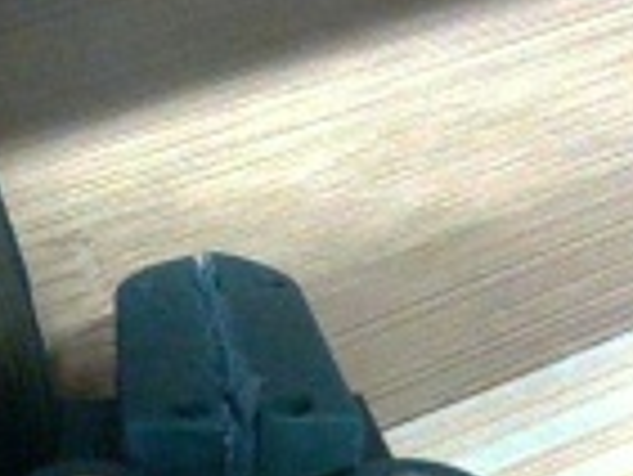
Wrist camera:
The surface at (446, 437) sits 121 millimeters from the camera.
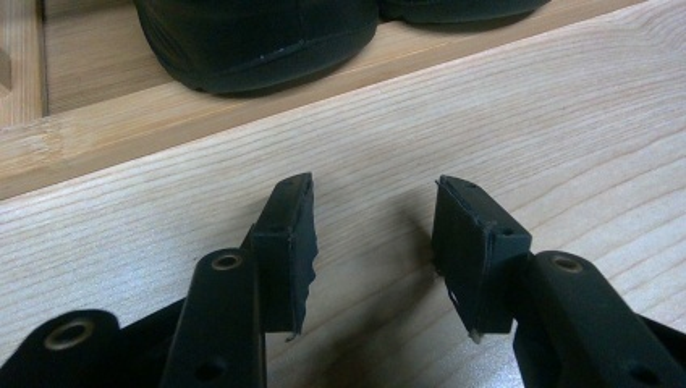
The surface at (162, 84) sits 126 millimeters from the camera.
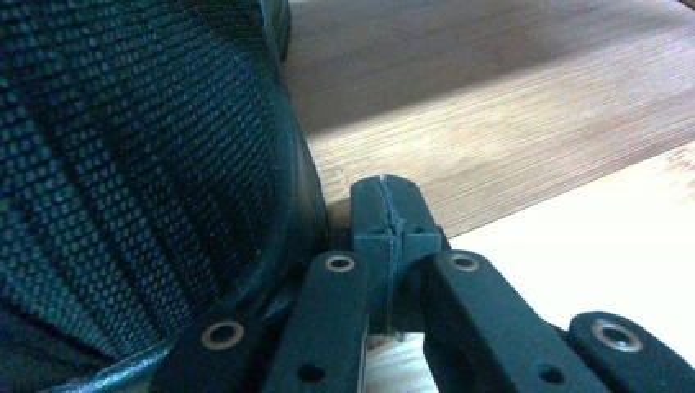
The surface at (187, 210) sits 55 millimeters from the camera.
